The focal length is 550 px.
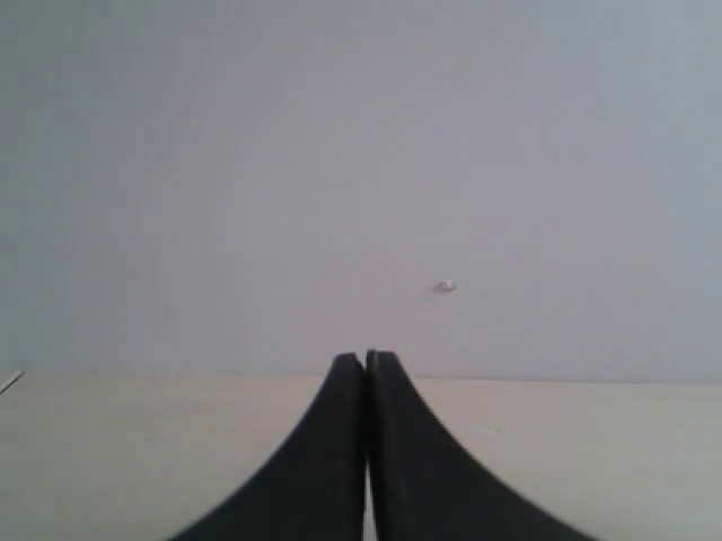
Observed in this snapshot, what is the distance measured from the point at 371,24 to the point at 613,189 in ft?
1.128

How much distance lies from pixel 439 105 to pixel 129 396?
0.483 m

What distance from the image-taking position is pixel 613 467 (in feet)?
1.828

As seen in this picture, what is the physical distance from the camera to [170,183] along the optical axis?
62.2cm

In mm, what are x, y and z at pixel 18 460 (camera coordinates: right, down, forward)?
(-313, 198, 515)

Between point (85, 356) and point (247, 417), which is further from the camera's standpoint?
point (85, 356)

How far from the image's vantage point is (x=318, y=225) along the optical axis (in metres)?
0.651

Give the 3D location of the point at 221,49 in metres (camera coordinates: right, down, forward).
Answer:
(-0.143, -0.205, 0.583)

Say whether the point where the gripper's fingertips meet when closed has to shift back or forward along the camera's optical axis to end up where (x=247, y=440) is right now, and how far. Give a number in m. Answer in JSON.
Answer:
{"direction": "forward", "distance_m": 0.446}

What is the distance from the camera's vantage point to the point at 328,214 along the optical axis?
2.126 feet

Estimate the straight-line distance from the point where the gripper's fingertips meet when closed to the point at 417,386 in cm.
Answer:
60.9

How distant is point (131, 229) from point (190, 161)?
0.105 meters

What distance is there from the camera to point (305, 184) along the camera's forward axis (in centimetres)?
63.5

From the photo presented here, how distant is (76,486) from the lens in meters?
0.484

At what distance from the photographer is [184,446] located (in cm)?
54.8

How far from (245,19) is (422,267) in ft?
1.118

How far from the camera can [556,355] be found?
0.731 metres

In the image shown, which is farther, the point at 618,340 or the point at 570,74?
the point at 618,340

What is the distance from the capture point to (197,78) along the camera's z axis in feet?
1.938

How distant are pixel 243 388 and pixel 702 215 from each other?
59.8cm

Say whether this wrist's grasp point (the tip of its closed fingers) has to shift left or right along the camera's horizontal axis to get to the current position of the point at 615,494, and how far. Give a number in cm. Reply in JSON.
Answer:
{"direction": "right", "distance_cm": 23.3}

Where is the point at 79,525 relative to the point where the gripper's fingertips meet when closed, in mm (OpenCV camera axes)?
(-221, 188, 320)

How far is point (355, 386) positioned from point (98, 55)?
1.932ft

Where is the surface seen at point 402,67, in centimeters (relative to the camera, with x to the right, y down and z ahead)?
(4.7, -19.4, 60.5)

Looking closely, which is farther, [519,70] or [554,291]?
[554,291]
